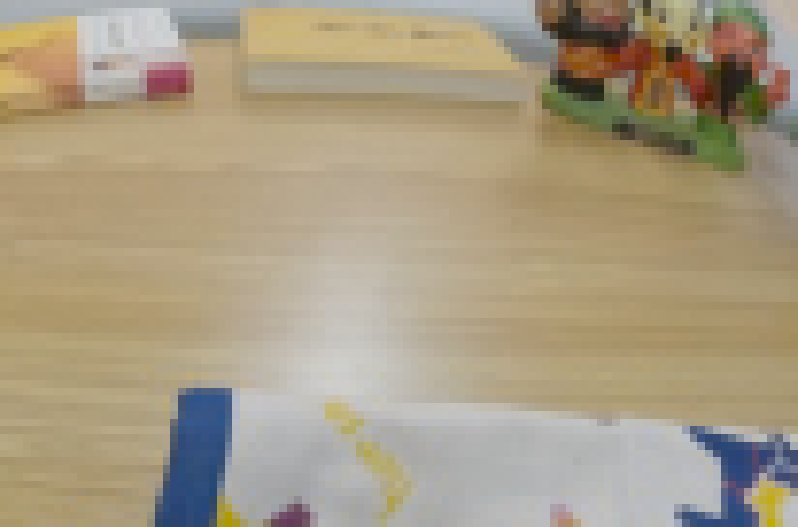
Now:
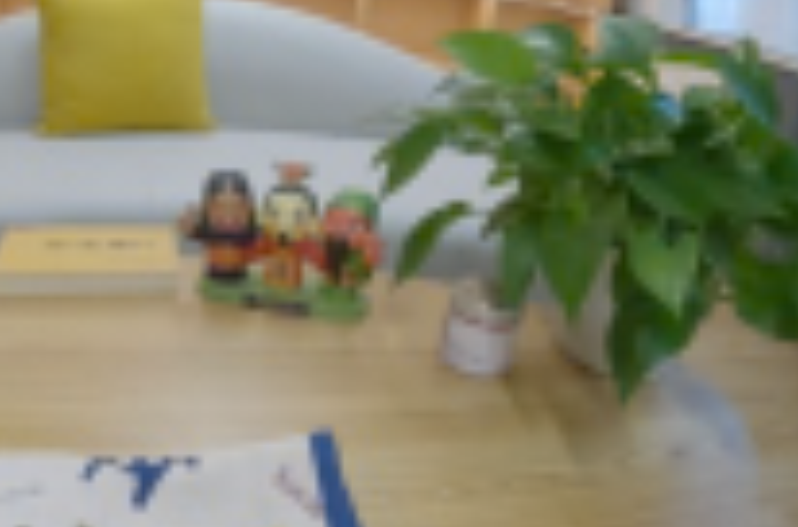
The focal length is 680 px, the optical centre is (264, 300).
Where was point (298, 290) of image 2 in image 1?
[673, 121]
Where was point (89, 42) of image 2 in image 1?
out of view
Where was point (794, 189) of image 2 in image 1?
out of view
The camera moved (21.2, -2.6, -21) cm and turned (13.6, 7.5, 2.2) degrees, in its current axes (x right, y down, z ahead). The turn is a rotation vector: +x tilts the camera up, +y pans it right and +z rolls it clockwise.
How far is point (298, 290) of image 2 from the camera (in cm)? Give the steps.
In image 1: (673, 121)
Lens distortion: too large to triangulate
Estimated depth ~ 70.6 cm
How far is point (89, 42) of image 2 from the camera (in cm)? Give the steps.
In image 1: out of view, so can't triangulate
Estimated depth ~ 144.1 cm
